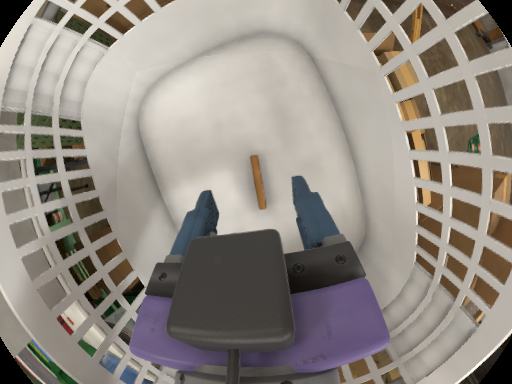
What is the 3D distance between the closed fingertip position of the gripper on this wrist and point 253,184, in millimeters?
82

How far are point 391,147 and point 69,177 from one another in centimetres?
33.4

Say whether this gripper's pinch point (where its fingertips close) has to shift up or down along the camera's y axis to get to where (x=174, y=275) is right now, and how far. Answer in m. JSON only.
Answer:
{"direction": "down", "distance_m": 0.034}

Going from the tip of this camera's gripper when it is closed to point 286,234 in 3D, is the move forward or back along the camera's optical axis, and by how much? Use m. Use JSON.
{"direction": "forward", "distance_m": 0.092}

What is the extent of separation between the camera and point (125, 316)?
122 mm

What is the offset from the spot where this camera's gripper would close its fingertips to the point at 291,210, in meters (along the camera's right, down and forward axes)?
(0.052, 0.022, 0.084)

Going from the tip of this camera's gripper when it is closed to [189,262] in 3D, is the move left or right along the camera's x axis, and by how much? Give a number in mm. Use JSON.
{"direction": "left", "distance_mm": 17}

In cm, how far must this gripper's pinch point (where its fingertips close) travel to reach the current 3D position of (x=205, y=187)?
11.1

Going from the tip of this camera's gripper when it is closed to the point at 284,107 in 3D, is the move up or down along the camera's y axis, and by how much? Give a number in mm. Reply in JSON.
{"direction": "up", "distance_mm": 115}

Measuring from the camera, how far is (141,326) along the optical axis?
45 mm

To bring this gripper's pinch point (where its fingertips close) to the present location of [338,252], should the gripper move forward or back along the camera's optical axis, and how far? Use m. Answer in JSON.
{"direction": "back", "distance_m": 0.093}

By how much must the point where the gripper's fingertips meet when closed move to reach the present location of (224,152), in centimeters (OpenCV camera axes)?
(-4.0, -5.7, 7.4)

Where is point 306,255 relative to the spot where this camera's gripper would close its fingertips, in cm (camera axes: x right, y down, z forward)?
(2.3, 2.3, -9.0)

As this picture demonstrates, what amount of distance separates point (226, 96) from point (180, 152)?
10.3 cm

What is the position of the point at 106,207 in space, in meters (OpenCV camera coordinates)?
(-0.173, 0.018, 0.153)

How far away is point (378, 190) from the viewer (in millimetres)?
183

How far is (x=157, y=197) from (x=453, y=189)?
345 mm

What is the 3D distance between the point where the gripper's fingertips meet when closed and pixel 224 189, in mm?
95

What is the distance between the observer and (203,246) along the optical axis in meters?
0.053

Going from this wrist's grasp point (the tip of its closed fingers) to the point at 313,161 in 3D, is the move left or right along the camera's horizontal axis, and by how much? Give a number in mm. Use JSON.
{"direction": "right", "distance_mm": 79}
